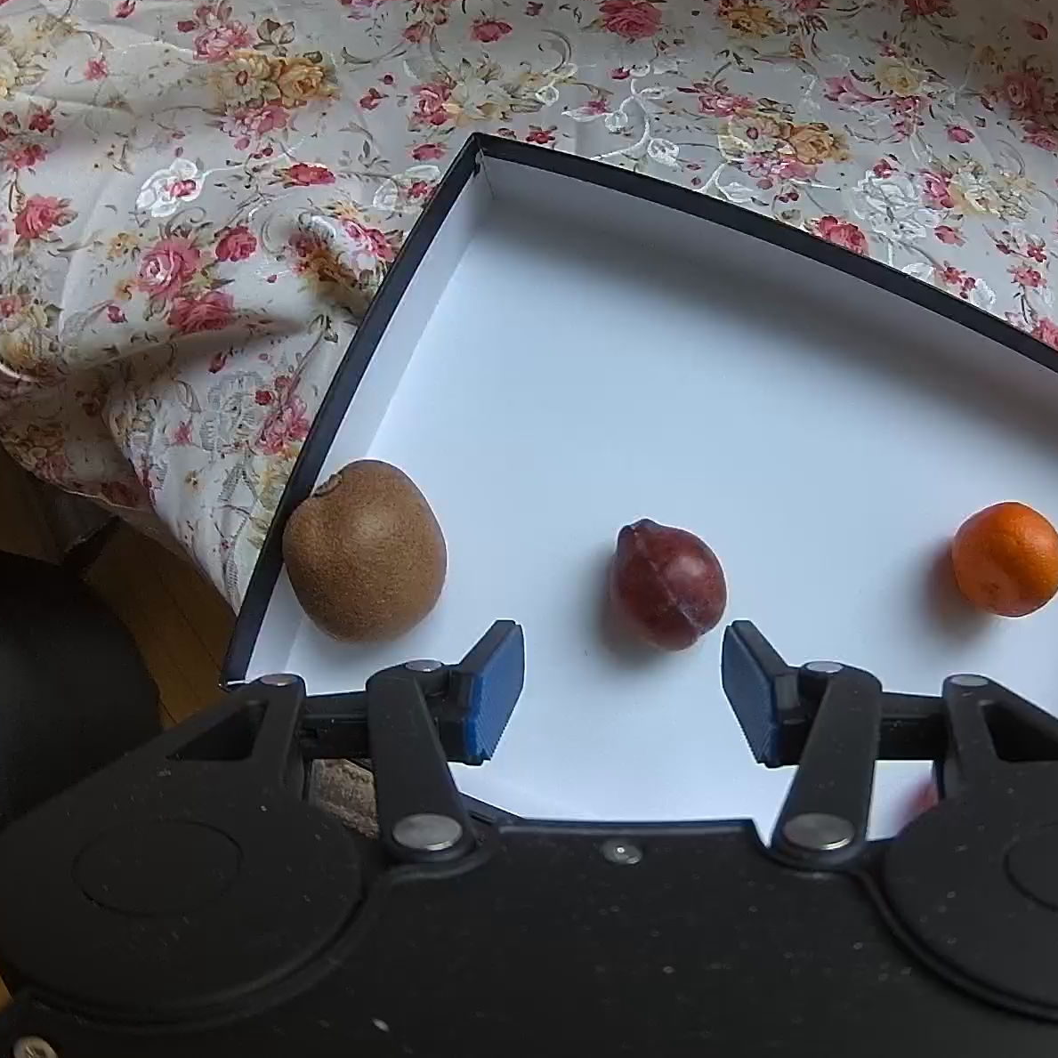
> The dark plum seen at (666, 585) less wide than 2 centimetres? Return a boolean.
false
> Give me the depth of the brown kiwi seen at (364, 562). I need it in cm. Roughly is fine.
18 centimetres
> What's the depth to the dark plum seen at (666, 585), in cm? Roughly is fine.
20 centimetres
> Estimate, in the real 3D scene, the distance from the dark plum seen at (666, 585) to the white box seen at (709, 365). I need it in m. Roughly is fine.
0.09 metres
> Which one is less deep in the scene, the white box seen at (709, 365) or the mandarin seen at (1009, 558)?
the mandarin
